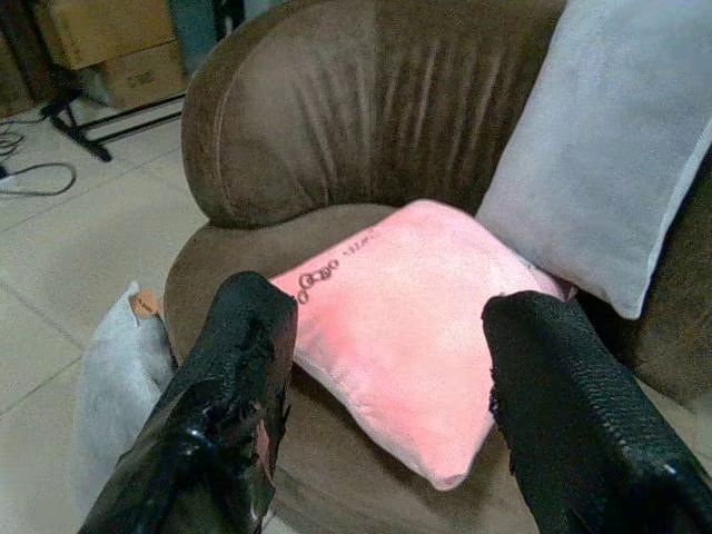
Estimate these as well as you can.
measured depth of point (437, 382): 39.3 cm.
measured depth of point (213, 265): 67.4 cm.
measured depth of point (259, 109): 66.1 cm.
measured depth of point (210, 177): 67.1 cm.
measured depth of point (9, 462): 81.8 cm.
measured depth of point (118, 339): 60.5 cm.
